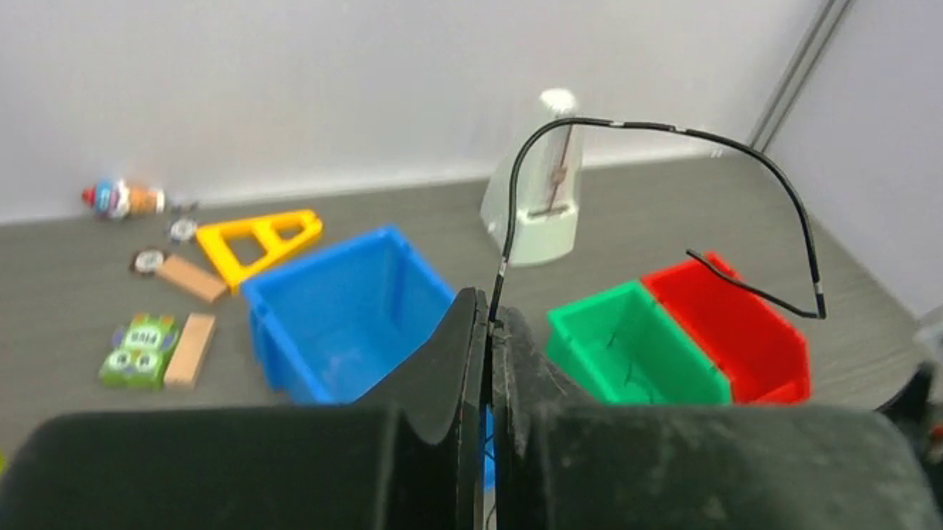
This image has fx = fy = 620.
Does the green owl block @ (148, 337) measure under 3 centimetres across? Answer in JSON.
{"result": false}
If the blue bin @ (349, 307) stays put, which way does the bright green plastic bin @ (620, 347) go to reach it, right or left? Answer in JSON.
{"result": "left"}
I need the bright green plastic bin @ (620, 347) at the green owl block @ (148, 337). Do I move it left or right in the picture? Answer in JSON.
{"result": "left"}
